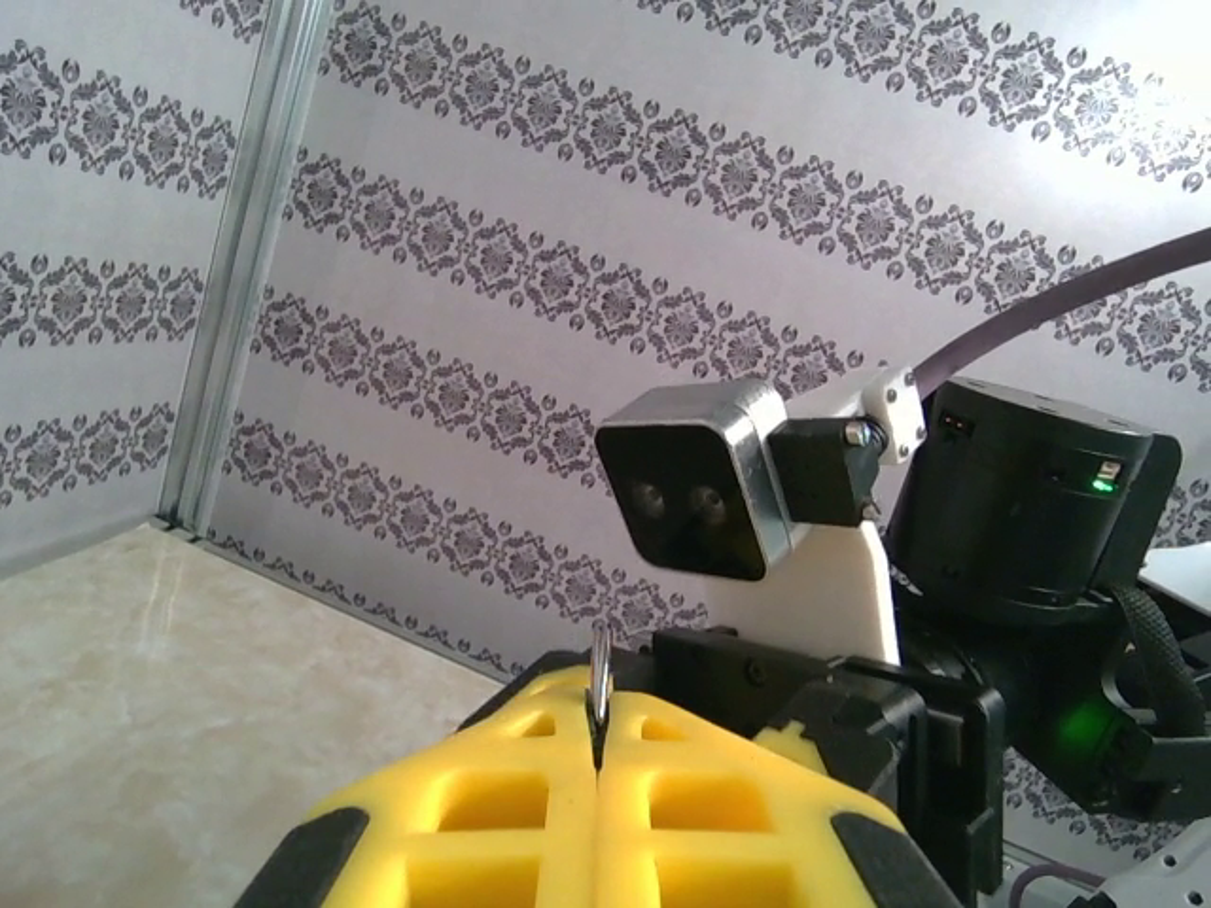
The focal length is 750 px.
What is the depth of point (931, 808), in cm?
15.2
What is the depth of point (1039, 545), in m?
0.199
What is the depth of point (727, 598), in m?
0.196
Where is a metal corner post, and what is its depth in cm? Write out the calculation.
Location: (284, 76)
Opposite edges: (215, 256), (266, 268)
Size in pixels = sqrt((266 - 215)**2 + (268 - 256)**2) = 52 px
Actual size ~ 4.6 cm
Distance from the camera = focal length * actual size / size in pixels = 750 * 4.6 / 52 = 66.3 cm
